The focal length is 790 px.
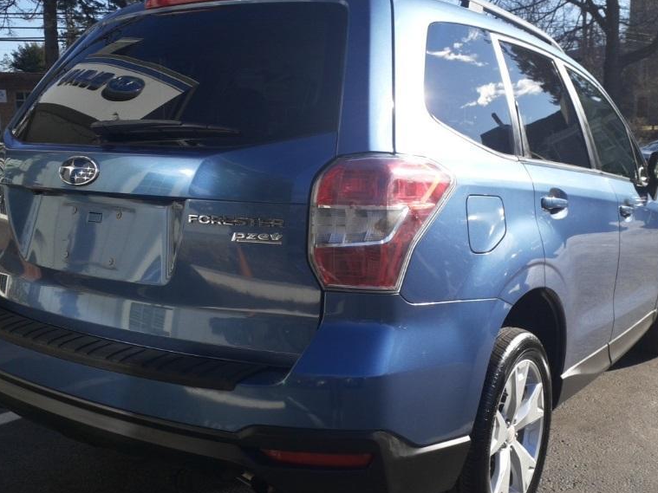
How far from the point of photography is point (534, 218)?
8.95ft

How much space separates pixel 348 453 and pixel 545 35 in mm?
2402

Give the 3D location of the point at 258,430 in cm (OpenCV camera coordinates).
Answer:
(-18, 48, 208)

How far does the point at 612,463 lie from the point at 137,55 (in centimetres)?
256

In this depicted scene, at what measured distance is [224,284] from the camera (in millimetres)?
2212

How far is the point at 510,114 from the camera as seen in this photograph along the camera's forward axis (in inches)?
114

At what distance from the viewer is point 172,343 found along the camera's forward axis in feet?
7.49

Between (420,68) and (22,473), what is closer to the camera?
(420,68)

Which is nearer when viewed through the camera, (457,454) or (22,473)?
(457,454)

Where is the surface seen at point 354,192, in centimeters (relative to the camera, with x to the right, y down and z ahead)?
(7, -14, 212)

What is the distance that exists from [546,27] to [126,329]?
23386 mm

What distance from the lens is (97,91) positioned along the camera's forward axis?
268 cm

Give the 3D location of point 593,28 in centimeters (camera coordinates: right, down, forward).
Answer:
(829, -685, 2457)

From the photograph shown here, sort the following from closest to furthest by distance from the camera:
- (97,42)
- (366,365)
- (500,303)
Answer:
1. (366,365)
2. (500,303)
3. (97,42)

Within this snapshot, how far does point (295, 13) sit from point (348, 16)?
0.19m

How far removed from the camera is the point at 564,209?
2.99 meters

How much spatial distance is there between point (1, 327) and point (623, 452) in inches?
104

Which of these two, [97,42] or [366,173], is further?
[97,42]

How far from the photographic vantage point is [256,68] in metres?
2.43

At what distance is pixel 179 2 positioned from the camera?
271 cm

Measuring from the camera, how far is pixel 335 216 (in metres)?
2.13

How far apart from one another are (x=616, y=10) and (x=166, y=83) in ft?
76.7

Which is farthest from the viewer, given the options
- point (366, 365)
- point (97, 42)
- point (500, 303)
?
point (97, 42)
